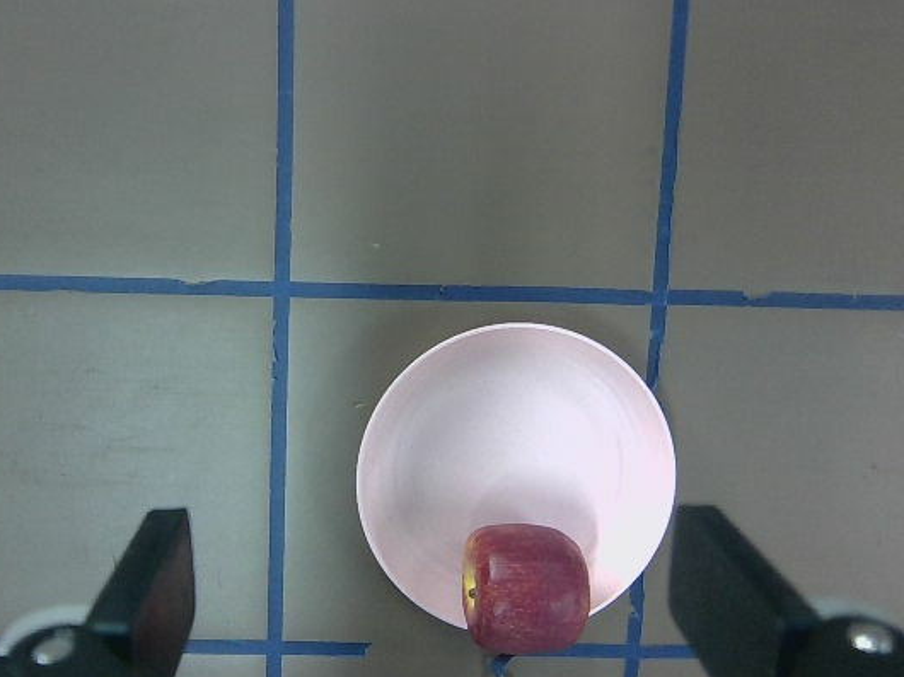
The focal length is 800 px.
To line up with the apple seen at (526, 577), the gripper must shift right.
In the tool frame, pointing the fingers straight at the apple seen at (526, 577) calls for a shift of 3 in right and 6 in down.
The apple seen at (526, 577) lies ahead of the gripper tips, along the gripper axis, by 10 in.
